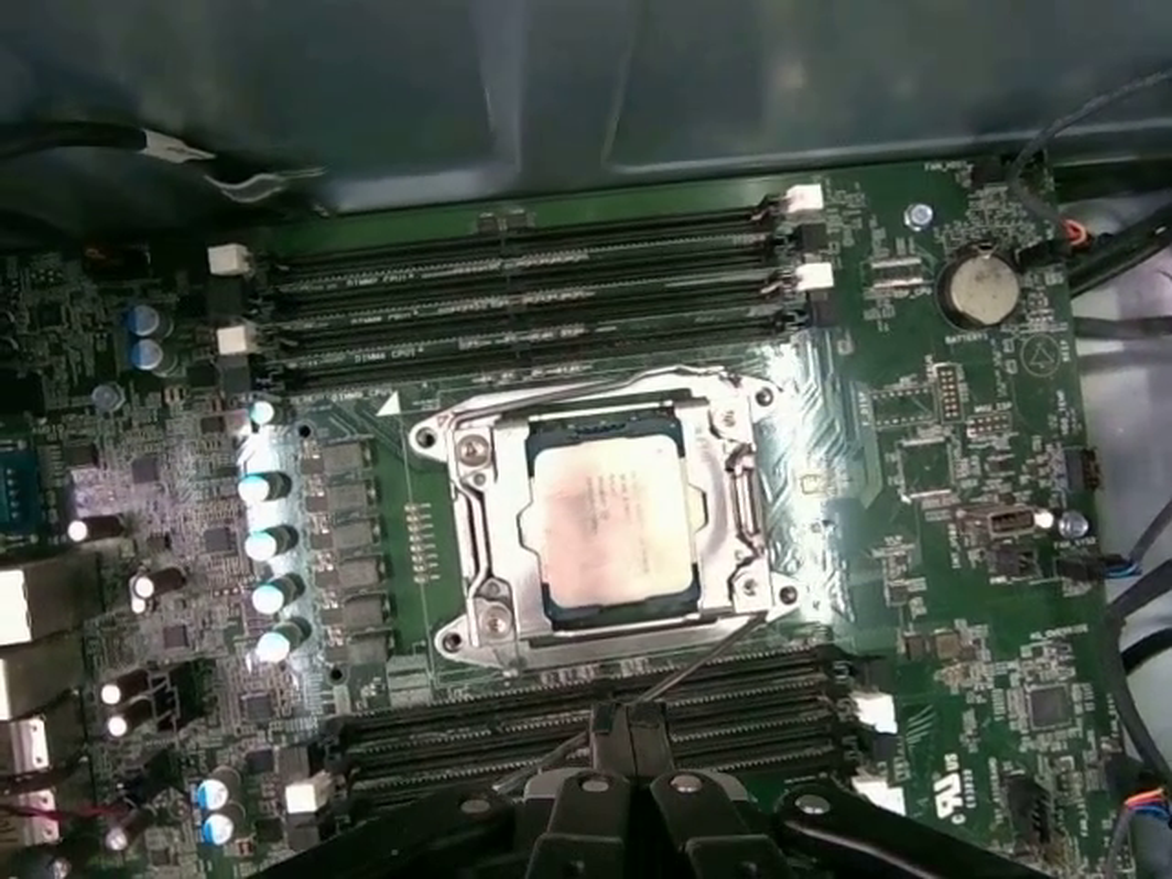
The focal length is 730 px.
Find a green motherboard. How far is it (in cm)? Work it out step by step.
Pixel: (515, 447)
Endpoints: (104, 596), (1093, 511)
Apparent size = sqrt((1093 - 104)**2 + (596 - 511)**2) = 993 px
Actual size ~ 28.2 cm
Depth = focal length * actual size / apparent size = 730 * 28.2 / 993 = 20.7 cm
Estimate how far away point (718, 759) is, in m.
0.200
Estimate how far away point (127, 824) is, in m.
0.185
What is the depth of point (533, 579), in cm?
19.5
